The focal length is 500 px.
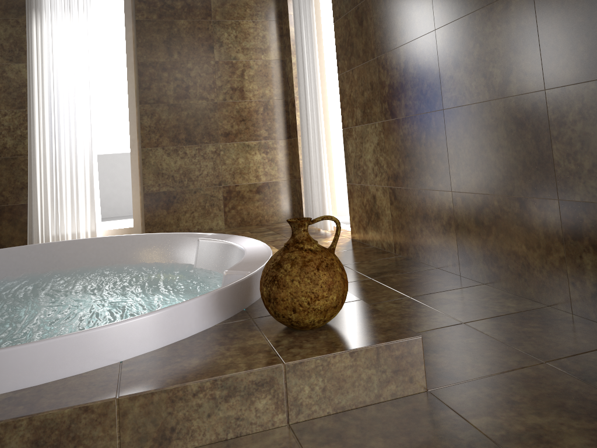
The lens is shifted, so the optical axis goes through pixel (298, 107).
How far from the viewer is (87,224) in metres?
3.87

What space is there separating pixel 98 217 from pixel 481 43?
321cm

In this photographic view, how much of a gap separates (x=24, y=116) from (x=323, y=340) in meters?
3.47

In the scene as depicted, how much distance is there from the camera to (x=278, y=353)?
1125 mm

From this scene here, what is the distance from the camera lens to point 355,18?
120 inches

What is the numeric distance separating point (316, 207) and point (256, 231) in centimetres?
54

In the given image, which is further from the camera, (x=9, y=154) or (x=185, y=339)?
(x=9, y=154)

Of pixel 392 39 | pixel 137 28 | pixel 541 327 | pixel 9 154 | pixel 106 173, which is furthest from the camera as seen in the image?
pixel 106 173

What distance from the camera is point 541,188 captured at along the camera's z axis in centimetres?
168

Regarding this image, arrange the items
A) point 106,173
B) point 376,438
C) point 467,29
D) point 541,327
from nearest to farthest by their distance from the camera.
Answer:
1. point 376,438
2. point 541,327
3. point 467,29
4. point 106,173

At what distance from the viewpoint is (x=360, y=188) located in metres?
3.09

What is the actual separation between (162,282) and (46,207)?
2141mm

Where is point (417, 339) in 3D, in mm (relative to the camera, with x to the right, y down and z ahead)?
(276, 534, 1165)

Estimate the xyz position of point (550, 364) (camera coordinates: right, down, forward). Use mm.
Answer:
(624, 634, 1246)

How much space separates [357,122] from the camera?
3.09 m

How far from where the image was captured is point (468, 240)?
208 cm

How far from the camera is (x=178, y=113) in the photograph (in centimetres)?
420

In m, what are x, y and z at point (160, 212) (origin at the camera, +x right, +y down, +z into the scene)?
(-1.11, 0.84, 4.07)

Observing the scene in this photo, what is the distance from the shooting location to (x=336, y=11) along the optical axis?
333 centimetres

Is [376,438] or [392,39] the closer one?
[376,438]

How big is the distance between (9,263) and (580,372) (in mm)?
2460

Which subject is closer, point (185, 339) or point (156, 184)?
point (185, 339)

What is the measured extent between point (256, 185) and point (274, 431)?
3308 mm
